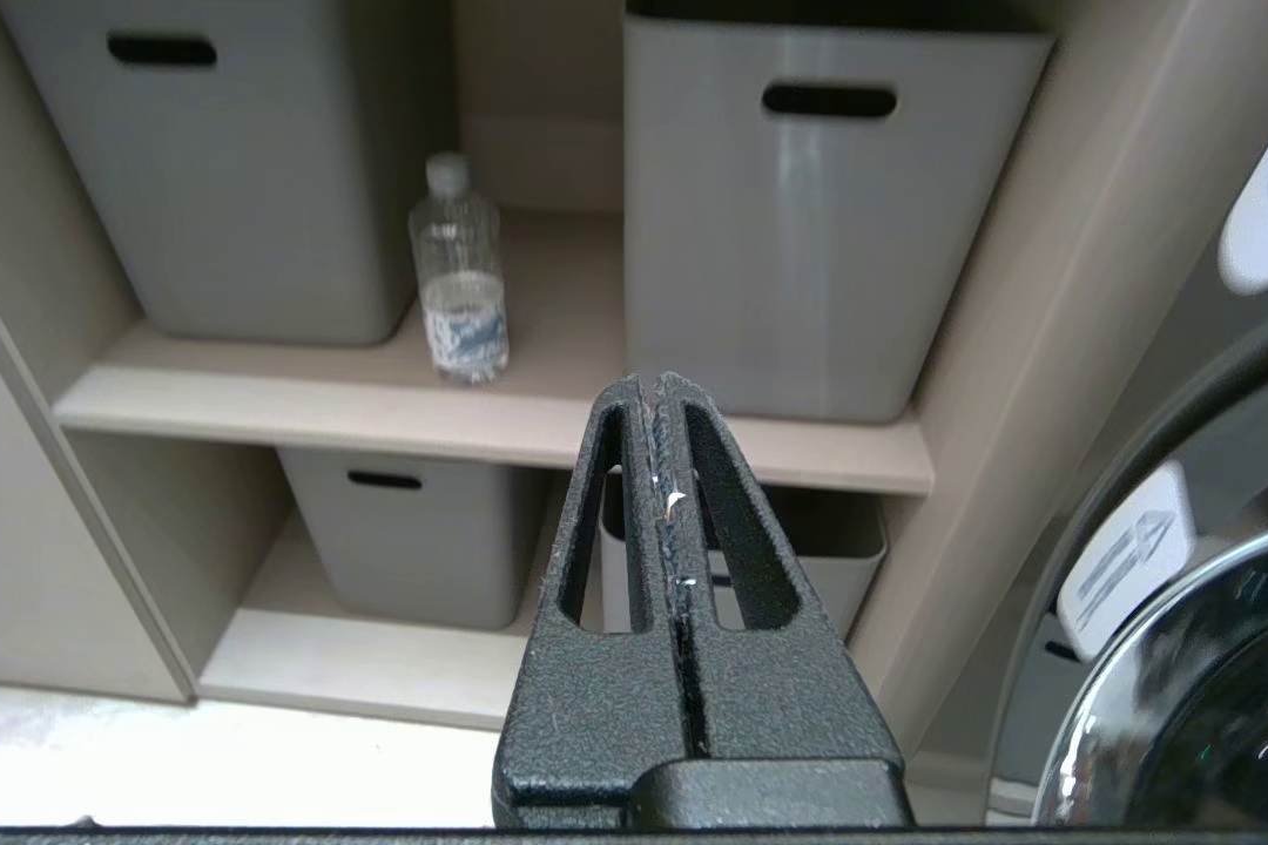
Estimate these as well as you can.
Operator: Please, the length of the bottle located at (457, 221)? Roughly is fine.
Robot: I'd put the bottle located at (457, 221) at 19 cm.
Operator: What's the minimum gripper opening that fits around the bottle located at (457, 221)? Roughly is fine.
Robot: Close to 7 cm.
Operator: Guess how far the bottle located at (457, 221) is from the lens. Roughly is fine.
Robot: The camera is 57 cm from the bottle located at (457, 221).
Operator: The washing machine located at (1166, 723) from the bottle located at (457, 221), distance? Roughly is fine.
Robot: ~52 cm
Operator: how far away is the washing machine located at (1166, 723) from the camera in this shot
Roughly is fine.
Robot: I'd estimate 31 cm.
